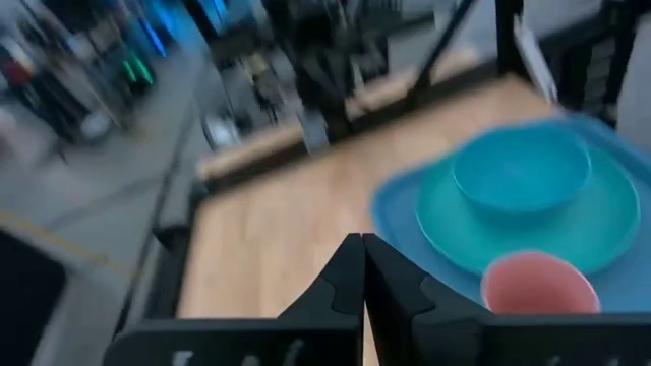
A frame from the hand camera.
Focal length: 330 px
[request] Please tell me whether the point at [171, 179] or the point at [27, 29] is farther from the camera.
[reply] The point at [27, 29] sits farther back.
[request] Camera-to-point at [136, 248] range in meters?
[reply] Looks like 2.12 m.
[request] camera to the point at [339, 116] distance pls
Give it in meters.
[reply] Roughly 0.66 m.
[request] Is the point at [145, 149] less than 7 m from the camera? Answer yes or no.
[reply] yes
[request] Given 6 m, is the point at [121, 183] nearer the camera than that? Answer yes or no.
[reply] yes
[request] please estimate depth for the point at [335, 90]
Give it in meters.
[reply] Looks like 0.40 m.
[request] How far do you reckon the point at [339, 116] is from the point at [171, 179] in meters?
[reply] It's about 2.27 m.
